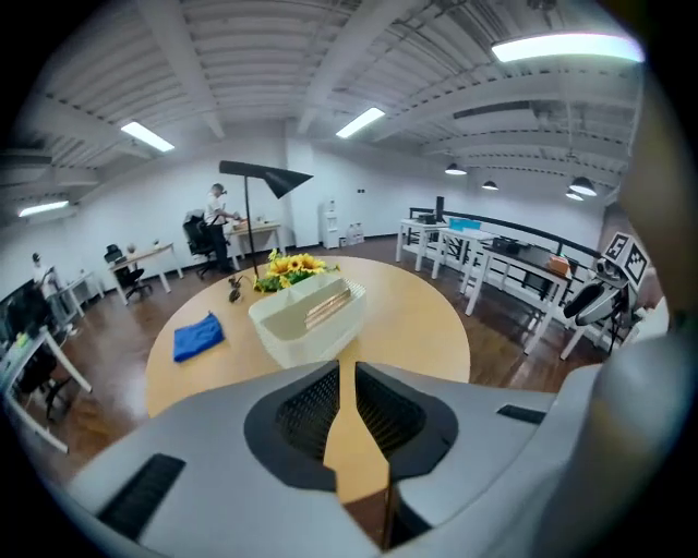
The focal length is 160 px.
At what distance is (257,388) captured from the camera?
2.49 inches

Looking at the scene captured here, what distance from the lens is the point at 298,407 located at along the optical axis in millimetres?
62

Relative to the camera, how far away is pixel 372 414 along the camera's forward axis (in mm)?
83

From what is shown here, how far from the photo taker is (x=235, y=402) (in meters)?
0.049

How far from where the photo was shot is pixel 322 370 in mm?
91

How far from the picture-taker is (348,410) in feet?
0.790

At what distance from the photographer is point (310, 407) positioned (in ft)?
0.228

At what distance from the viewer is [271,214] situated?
3.472 m
